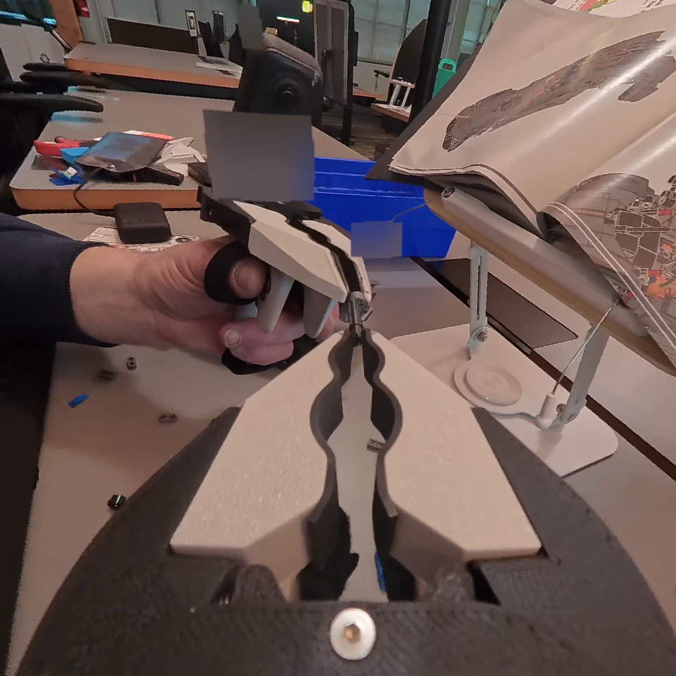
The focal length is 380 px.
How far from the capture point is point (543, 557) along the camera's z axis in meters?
0.06

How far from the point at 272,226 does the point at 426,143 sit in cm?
30.8

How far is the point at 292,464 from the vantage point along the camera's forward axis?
7.7cm

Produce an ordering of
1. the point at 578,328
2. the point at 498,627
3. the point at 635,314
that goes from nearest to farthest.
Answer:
the point at 498,627 → the point at 635,314 → the point at 578,328

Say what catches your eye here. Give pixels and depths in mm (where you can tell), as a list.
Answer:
- thin dark pin [356,330]
- white stand [537,418]
- open instruction book [640,221]: 209 mm

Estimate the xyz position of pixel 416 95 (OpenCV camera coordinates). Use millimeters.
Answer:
(211, -622, 1045)

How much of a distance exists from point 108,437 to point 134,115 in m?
1.24

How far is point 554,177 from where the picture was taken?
273 millimetres

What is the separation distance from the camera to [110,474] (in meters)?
0.29

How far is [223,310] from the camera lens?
0.28 m

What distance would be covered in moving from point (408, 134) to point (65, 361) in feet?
1.53

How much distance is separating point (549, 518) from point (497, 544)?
12 millimetres

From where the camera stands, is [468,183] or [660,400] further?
[660,400]

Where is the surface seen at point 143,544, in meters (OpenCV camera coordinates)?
(-0.032, 0.035, 0.063)

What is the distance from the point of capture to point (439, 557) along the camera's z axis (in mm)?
62

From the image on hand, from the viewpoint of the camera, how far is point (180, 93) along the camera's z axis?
5.714ft

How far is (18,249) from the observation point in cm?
30.9
